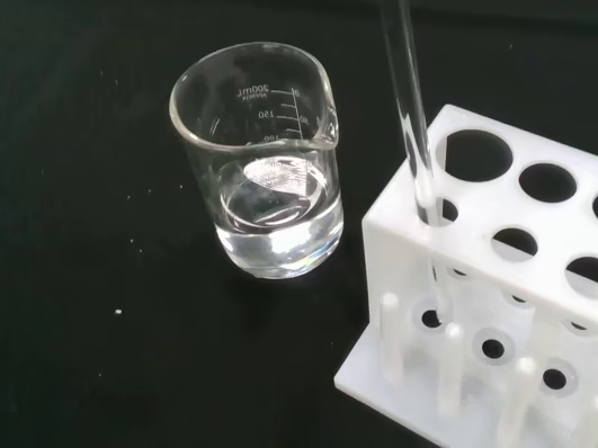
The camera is 29.7 centimetres above the table.
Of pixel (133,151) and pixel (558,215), pixel (558,215) is higher.
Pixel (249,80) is 8.1 centimetres above the table.
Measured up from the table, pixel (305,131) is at 5.0 centimetres.
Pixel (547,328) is 7.2 centimetres above the table.
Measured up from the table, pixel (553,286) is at 8.9 centimetres.
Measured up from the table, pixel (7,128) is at 0.0 centimetres.
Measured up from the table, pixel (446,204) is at 8.7 centimetres.
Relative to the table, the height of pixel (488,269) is 8.9 centimetres.
